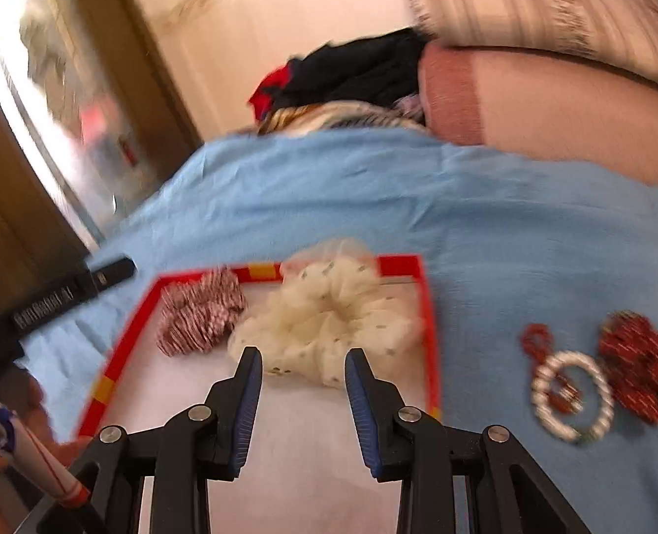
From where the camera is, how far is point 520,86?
34.7cm

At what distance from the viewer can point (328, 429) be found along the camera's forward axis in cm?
16.8

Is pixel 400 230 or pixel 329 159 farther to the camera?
pixel 329 159

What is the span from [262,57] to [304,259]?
87.3 centimetres

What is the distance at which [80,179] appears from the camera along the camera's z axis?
658 millimetres

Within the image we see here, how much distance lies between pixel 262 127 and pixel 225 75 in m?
0.519

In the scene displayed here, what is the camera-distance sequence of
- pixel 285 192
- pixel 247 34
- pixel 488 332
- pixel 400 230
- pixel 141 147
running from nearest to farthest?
pixel 488 332 < pixel 400 230 < pixel 285 192 < pixel 247 34 < pixel 141 147

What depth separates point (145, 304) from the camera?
0.267 metres

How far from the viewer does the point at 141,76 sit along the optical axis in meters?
0.741

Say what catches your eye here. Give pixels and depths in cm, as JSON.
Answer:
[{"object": "tray", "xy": [192, 413], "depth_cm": 7.0}, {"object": "sheet", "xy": [504, 232], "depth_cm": 26.2}]

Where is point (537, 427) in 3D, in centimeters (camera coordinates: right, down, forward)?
(13.3, 9.7, 13.5)

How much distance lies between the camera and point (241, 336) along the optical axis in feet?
0.686

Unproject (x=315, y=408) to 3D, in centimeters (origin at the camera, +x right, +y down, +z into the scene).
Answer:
(-0.7, 9.1, 18.0)

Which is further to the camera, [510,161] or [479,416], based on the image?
[510,161]

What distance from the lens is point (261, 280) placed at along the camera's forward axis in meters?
0.267

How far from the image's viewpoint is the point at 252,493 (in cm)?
14.2

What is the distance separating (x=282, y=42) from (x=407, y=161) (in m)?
0.644

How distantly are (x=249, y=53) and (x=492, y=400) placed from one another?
3.465 feet
